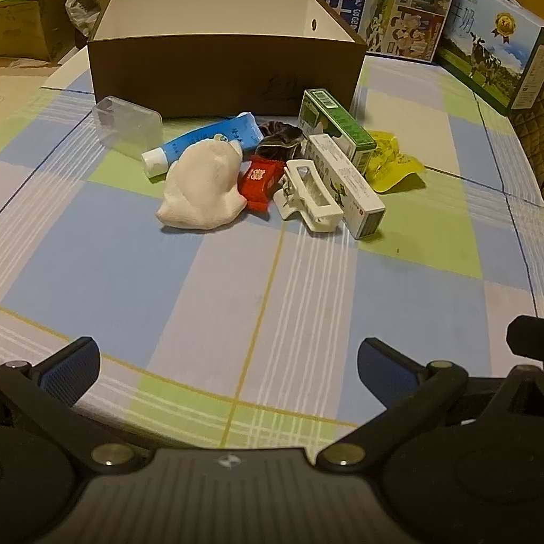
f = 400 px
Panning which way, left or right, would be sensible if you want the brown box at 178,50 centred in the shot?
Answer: left
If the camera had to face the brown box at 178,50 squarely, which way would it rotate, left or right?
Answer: left
